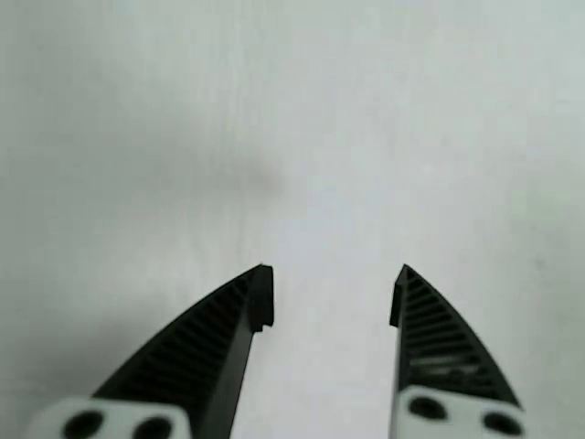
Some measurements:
Q: How far from the camera would you say the point at column 381, row 243 is? No need to be exact.
A: 18 centimetres
Q: Is the point at column 441, row 216 or is the point at column 412, row 414 the farther one from the camera?
A: The point at column 441, row 216
Q: Of the point at column 64, row 65 and the point at column 494, row 399, which one is farther from the camera?
A: The point at column 64, row 65
Q: Find the depth of the point at column 271, row 69. No need to be exact.
A: 18 centimetres
Q: Depth of the point at column 455, row 260 from the viewer? No need to be exact.
A: 18 centimetres
